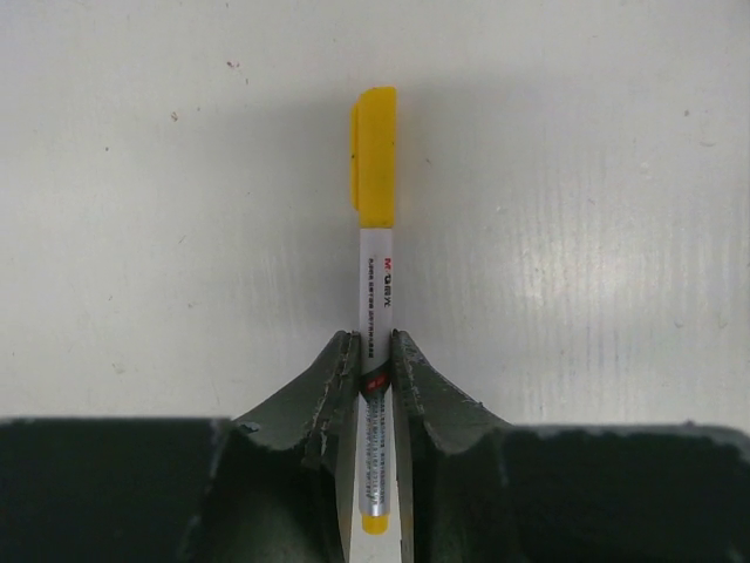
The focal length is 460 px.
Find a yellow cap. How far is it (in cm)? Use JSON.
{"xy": [373, 112], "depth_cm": 13.2}
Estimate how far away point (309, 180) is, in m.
0.15
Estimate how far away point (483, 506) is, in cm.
3.6
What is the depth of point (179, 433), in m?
0.03
